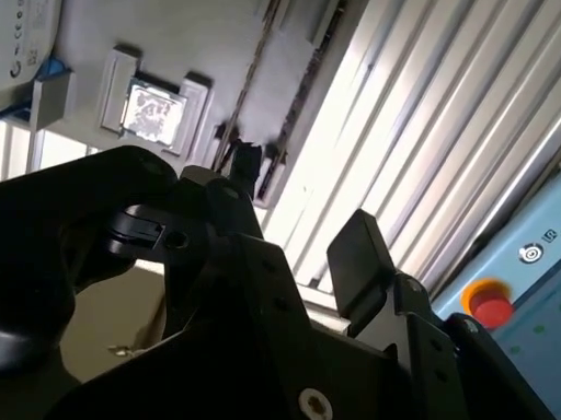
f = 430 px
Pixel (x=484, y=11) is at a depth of 270 mm.
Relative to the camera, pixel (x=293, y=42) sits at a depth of 274 mm.
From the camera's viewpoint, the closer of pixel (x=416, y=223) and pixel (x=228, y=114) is pixel (x=228, y=114).
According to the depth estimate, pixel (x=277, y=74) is 284 mm from the camera.
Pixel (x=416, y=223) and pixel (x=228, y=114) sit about 168 mm from each other.
